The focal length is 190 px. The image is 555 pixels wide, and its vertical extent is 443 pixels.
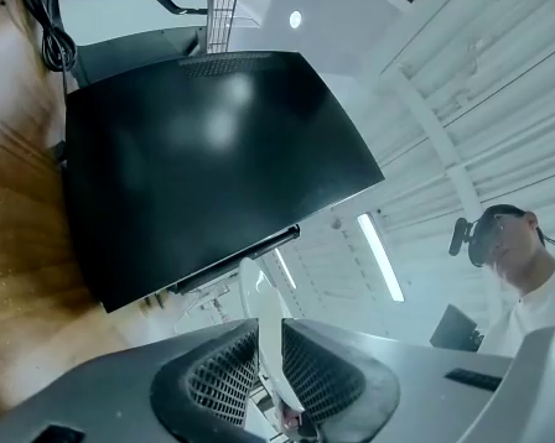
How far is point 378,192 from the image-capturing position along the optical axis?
2805mm

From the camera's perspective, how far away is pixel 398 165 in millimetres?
2335

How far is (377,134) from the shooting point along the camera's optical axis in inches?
94.63

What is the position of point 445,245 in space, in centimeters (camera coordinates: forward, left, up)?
(209.1, -232.7, -30.6)

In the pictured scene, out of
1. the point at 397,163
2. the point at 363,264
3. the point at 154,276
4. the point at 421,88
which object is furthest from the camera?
the point at 363,264

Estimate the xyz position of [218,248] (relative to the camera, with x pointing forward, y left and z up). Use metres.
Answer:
(0.263, 0.086, -0.039)

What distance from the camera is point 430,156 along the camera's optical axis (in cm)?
189.9

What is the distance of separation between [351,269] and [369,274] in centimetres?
54.6

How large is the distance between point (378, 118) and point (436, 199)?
1.35 m

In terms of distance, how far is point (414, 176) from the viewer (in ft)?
7.18

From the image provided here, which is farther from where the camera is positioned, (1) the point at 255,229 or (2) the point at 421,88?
(2) the point at 421,88

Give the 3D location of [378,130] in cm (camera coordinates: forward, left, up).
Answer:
(236.4, -143.6, 130.6)

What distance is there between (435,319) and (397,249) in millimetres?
1514

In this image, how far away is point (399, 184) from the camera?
7.988ft

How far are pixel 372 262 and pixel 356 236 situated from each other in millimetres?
616

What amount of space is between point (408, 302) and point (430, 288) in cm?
63.8

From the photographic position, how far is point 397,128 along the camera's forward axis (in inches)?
83.37

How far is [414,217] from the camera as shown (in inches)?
94.61

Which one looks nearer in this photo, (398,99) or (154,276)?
(154,276)

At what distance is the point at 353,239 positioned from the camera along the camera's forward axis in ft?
12.16

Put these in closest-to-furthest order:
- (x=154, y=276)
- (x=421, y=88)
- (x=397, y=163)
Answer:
(x=154, y=276) < (x=421, y=88) < (x=397, y=163)

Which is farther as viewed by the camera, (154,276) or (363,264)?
(363,264)

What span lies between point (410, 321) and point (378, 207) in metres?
2.42
